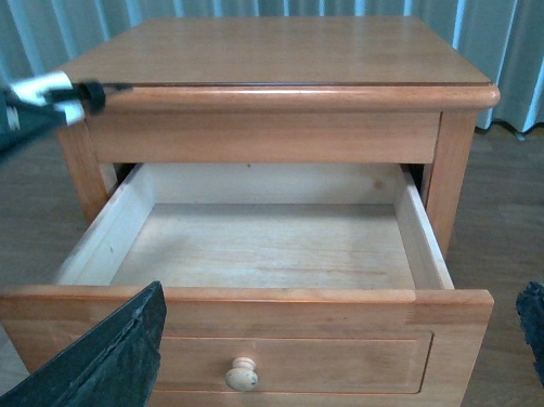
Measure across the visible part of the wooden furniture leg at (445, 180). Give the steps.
Actual size: about 4.3 cm
Endpoints: (424, 176), (461, 184)
Apparent size = sqrt((461 - 424)^2 + (184 - 176)^2) = 38 px
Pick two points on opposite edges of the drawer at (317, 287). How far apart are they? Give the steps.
Actual size: about 35.0 cm
Endpoints: (53, 283), (484, 290)
Apparent size = sqrt((484 - 53)^2 + (290 - 283)^2) = 431 px
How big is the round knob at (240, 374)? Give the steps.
Actual size: about 2.3 cm
Endpoints: (225, 374), (256, 374)
Apparent size = 256 - 225 = 31 px
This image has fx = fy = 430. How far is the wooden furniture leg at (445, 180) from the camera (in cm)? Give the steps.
Depth = focal length * actual size / apparent size = 430 * 4.3 / 38 = 48.7 cm
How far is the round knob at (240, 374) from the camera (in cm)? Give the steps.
Depth = focal length * actual size / apparent size = 430 * 2.3 / 31 = 31.9 cm
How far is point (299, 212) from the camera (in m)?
0.58
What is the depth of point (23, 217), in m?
1.11
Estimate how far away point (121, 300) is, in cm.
31.5
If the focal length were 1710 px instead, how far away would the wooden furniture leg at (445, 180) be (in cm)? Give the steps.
Depth = focal length * actual size / apparent size = 1710 * 4.3 / 38 = 193.5 cm
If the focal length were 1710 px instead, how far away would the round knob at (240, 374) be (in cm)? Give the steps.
Depth = focal length * actual size / apparent size = 1710 * 2.3 / 31 = 126.9 cm
